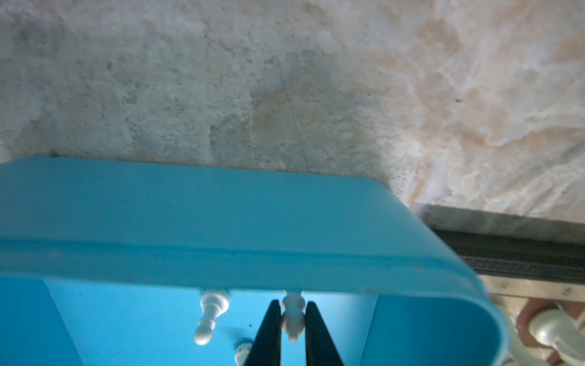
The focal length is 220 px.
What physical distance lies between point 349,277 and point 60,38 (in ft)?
0.407

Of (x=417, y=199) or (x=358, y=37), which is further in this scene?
(x=417, y=199)

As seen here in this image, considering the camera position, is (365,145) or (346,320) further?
(346,320)

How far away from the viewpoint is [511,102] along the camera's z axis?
86 millimetres

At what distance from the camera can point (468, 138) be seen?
0.091m

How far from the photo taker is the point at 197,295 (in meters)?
0.119

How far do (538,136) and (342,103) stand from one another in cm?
8.4

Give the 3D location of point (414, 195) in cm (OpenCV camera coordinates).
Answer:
(5.7, 0.6, 10.1)

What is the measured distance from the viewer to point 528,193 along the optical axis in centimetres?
10.0

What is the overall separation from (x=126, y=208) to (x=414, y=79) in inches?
4.20

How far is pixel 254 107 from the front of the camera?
0.289 feet

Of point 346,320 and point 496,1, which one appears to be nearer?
point 496,1

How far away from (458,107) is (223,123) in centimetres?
9.6

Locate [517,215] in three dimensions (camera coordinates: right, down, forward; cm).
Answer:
(10.9, 1.4, 10.4)

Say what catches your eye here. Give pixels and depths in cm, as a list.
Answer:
- blue tray [222, 222]: 5.8 cm

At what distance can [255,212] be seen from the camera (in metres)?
0.064

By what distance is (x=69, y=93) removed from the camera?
8.7 cm

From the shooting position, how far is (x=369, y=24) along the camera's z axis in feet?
0.257
